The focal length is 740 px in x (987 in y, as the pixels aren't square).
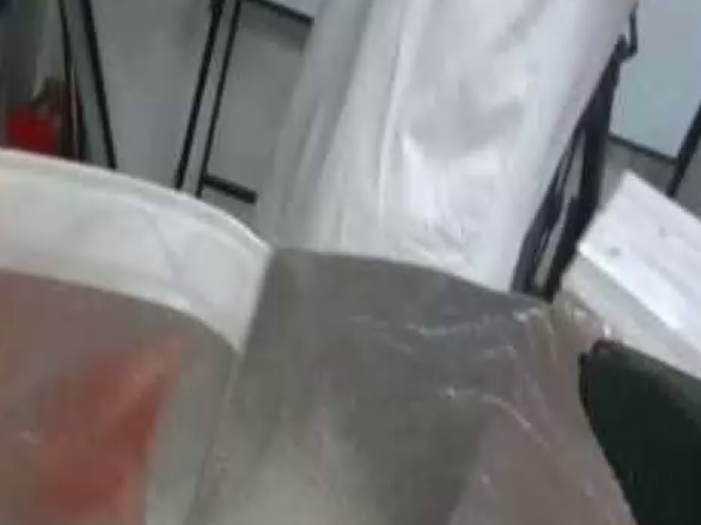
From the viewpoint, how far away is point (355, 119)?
755mm

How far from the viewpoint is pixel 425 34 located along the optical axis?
763 millimetres

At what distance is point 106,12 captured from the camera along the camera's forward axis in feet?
8.477

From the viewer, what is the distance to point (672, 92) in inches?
106.86

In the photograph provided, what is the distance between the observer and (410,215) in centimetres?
74.0

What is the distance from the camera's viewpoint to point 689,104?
107.29 inches

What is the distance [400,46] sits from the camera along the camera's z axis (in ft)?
2.458

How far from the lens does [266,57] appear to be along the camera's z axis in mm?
2637

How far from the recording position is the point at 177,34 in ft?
8.592
